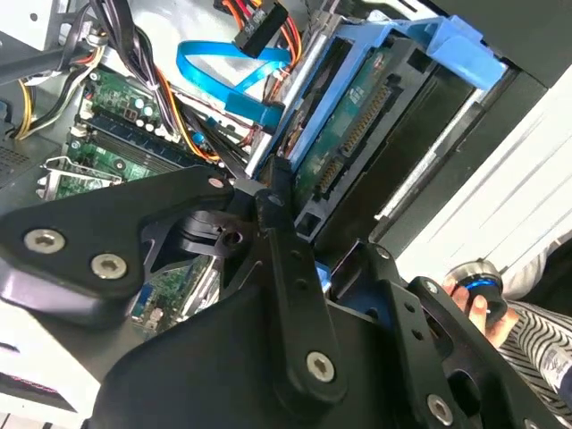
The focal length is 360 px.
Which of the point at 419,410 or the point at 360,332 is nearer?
the point at 419,410

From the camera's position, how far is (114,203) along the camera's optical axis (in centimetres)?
8.2

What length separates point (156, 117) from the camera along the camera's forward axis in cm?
32.3

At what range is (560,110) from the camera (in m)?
0.348

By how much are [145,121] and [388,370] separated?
31.1 centimetres

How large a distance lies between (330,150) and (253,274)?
0.053 m

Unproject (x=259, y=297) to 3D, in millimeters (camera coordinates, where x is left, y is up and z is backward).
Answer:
(6, -19, -81)

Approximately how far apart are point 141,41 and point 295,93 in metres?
0.129

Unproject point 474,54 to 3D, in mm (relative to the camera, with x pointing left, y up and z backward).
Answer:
(-50, 42, -93)

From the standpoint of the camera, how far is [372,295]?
0.103 meters

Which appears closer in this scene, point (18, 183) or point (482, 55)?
point (482, 55)

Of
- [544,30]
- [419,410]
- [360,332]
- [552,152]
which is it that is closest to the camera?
[419,410]

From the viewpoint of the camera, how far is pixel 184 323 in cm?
6.8

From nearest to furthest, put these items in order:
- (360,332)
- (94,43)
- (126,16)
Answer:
(360,332) → (126,16) → (94,43)

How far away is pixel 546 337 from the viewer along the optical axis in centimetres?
64.6

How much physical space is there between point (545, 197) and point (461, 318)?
1.256ft

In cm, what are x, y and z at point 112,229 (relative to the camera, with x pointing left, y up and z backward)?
(3.6, -0.3, -7.4)

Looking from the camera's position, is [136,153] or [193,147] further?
[136,153]

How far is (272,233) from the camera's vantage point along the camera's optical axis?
0.095m

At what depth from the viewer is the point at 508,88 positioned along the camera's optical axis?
16.6 cm

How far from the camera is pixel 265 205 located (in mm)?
115

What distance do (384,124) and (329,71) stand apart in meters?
0.061
